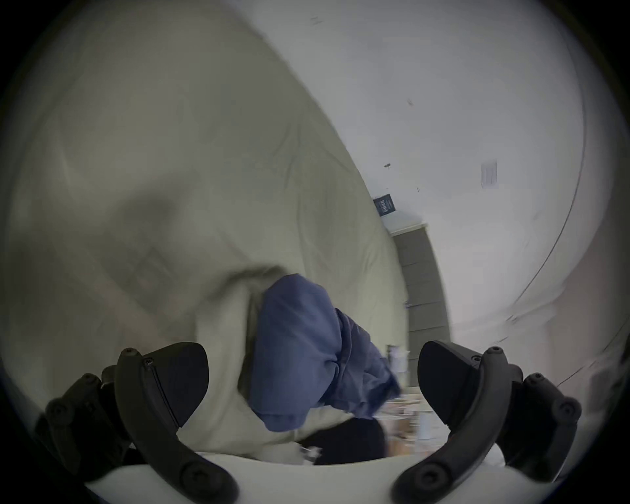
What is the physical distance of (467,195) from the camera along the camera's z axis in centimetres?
104.8

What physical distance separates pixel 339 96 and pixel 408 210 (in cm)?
94.6

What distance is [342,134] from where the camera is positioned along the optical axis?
943 mm

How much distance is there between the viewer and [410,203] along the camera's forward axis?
4.120ft

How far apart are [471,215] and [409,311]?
3.262 feet

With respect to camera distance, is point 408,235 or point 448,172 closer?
point 448,172

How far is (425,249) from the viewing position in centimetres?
125.5

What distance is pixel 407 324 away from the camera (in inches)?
38.21

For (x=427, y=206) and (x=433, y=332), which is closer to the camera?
(x=433, y=332)

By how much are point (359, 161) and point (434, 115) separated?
1.848 ft

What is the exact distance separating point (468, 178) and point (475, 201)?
0.245m

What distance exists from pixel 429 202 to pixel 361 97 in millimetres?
886

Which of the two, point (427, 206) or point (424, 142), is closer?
point (424, 142)

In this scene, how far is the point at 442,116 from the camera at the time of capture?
27.62 inches

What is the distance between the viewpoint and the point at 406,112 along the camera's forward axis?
2.475ft

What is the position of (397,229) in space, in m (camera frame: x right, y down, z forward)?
(0.705, -0.196, 1.485)

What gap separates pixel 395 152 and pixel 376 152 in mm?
118

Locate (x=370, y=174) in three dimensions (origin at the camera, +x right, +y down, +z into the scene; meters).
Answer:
(0.365, -0.522, 1.132)

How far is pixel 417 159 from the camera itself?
0.969 metres

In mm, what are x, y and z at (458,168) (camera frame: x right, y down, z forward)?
(958, -565, 916)

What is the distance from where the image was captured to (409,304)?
3.446 feet
